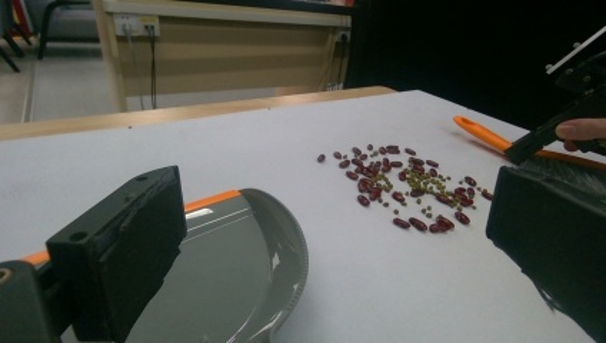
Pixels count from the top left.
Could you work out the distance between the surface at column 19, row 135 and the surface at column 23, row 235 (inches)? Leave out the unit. 8.5
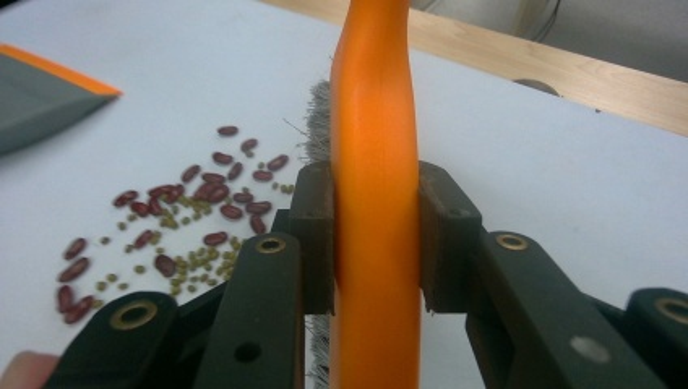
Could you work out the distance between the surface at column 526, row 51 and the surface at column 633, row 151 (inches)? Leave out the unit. 6.1
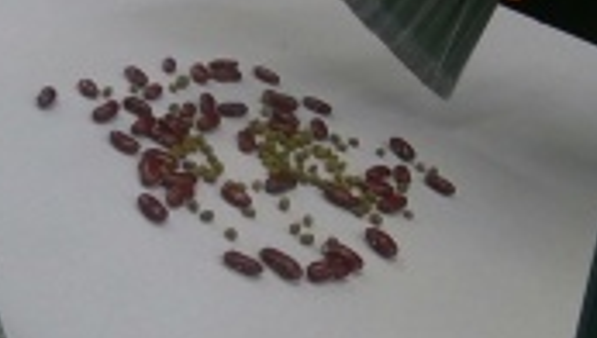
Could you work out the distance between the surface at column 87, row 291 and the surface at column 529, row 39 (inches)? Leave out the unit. 17.6
